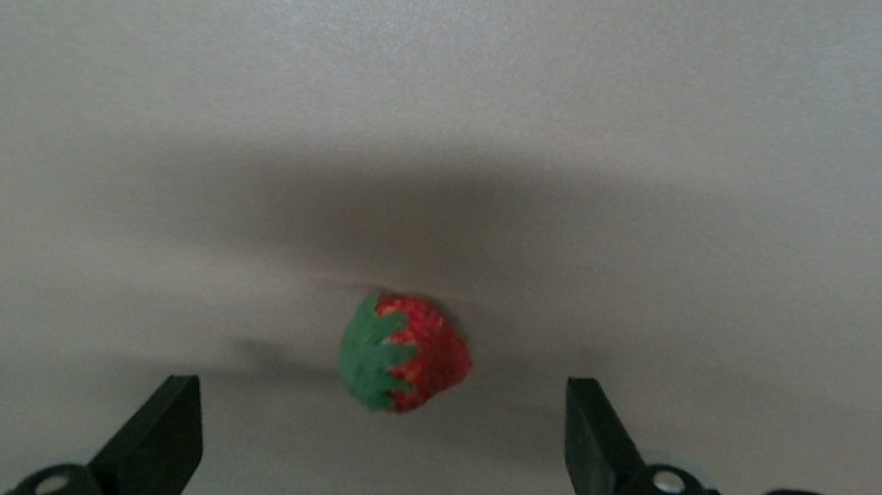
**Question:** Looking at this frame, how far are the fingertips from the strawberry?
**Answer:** 1.2 cm.

